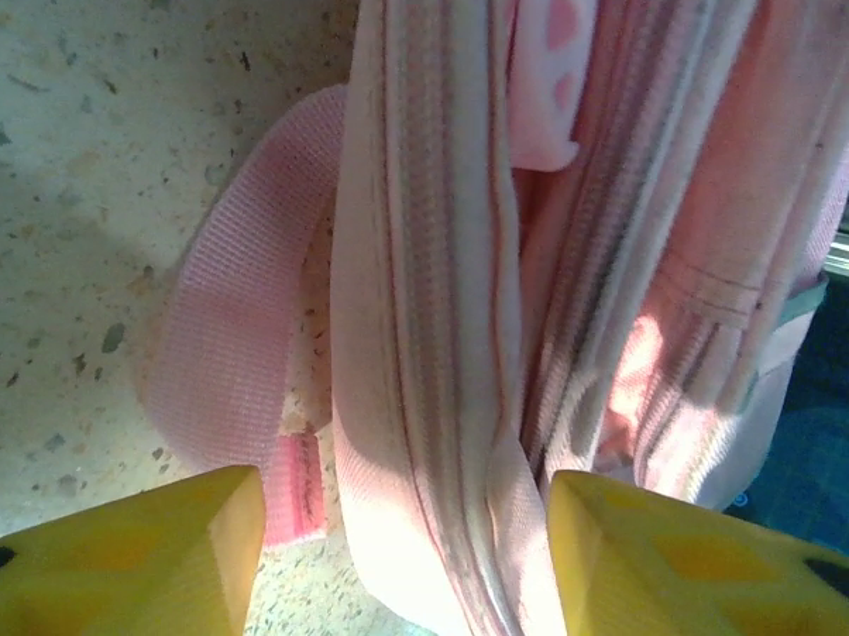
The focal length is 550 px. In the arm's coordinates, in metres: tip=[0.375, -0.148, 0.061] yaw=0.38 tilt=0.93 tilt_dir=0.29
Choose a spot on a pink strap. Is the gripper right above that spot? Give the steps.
Pink strap: pixel (217, 381)
Going straight down, the gripper lands at: (228, 387)
Error right in the picture ≈ -0.002 m
Error up in the picture ≈ 0.003 m
Picture right, in the arm's axes = (cos(yaw), sin(yaw)) = (cos(0.38), sin(0.38)) = (0.929, 0.371)
Picture up, in the arm's axes = (-sin(yaw), cos(yaw)) = (-0.371, 0.929)
Move = error right × picture right + error up × picture up = -0.002 × (0.929, 0.371) + 0.003 × (-0.371, 0.929) = (-0.003, 0.002) m
Goal = tip + move = (0.375, -0.148) + (-0.003, 0.002) = (0.372, -0.146) m
Length of the move = √((-0.003)² + 0.002²) = 0.004 m
Lined up (within 0.02 m)? 0.004 < 0.02, so yes
